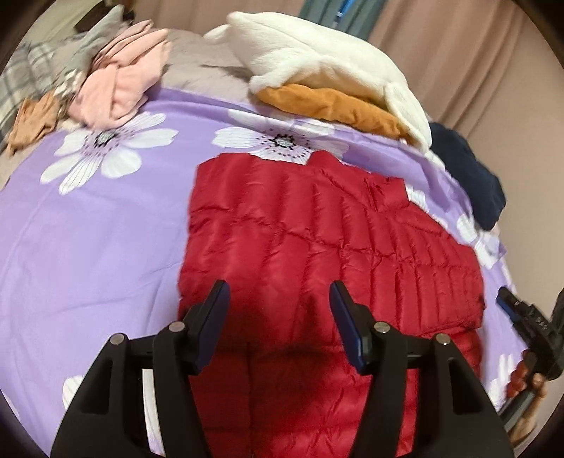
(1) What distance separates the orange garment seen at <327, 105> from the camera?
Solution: 33.1 centimeters.
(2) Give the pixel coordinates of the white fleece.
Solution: <324, 63>
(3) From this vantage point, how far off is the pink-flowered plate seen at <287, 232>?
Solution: This photo doesn't show any pink-flowered plate.
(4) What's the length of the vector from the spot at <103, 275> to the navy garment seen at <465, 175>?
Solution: 71.2 centimeters.
